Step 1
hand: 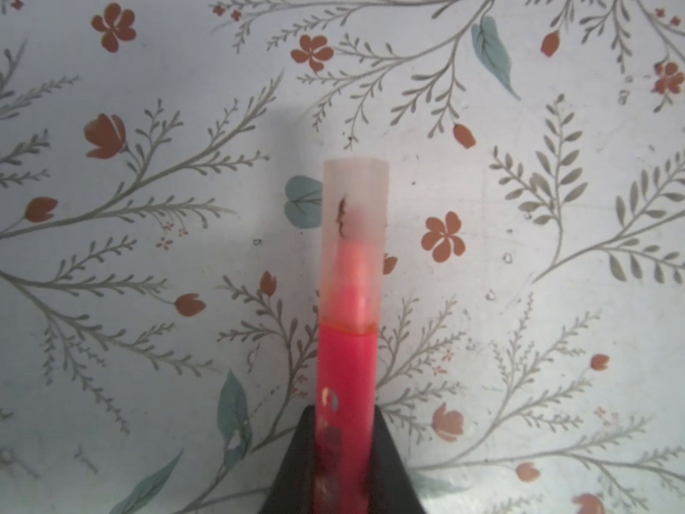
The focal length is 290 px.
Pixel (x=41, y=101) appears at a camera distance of 104 mm.
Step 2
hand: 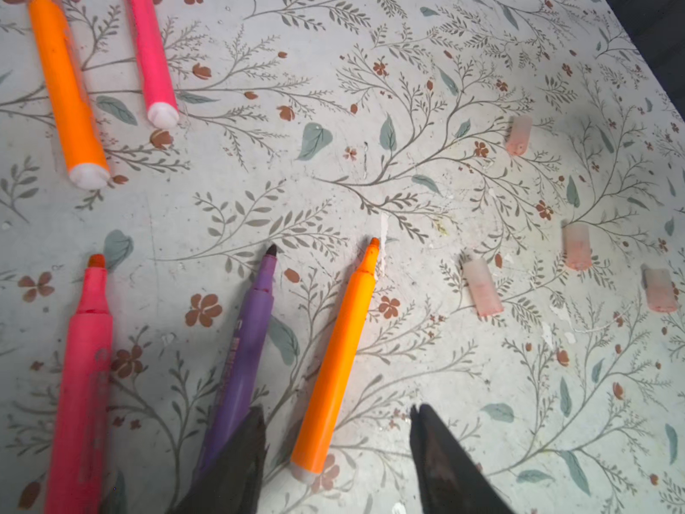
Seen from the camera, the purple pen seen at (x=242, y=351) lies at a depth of 132 mm.
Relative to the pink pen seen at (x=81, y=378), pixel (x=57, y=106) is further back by 26 mm.
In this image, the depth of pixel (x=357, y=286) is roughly 162 mm.
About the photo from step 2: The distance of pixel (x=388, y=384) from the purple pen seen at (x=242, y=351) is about 84 mm.
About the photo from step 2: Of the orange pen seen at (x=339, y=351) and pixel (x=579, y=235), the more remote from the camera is pixel (x=579, y=235).
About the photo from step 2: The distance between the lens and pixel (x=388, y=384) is 165 mm.
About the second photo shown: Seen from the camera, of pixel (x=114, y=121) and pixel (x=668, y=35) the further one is pixel (x=668, y=35).
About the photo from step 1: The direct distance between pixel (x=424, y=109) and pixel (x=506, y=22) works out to 47 mm.
